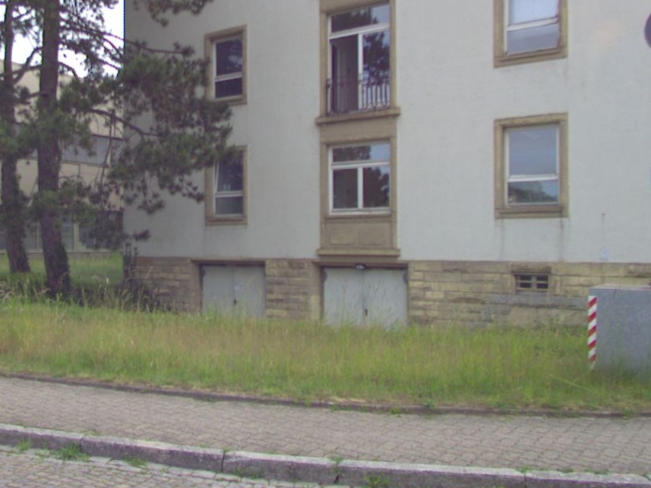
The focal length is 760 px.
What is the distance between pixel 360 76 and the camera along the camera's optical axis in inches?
812

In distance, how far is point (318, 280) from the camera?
21.3 meters

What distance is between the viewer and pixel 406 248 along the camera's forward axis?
1990cm

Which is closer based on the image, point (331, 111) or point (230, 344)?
point (230, 344)

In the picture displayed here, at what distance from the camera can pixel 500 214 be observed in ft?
61.9

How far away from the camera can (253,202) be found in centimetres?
2196

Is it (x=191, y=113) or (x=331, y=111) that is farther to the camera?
(x=331, y=111)

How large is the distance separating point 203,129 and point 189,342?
11957 mm

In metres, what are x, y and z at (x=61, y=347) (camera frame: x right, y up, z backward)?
(-2.99, -1.16, -8.33)

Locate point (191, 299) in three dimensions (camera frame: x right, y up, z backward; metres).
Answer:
(-4.10, -1.66, -23.08)

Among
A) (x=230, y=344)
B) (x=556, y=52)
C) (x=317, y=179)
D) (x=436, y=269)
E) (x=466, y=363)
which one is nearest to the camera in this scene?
(x=466, y=363)

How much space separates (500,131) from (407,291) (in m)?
4.40

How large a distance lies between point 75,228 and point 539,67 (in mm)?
11024

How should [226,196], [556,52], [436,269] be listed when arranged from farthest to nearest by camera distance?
[226,196] → [436,269] → [556,52]

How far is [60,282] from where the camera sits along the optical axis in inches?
826

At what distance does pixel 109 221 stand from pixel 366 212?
6.86 m

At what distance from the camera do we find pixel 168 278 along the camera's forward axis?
2337 centimetres

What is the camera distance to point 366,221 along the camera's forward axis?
20.4 meters

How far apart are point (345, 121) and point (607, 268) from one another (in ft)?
22.9

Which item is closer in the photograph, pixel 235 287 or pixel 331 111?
pixel 331 111

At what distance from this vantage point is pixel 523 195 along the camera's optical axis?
21624 millimetres

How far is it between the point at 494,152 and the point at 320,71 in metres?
5.09

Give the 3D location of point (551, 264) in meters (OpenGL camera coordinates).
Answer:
(4.85, -0.44, -18.36)
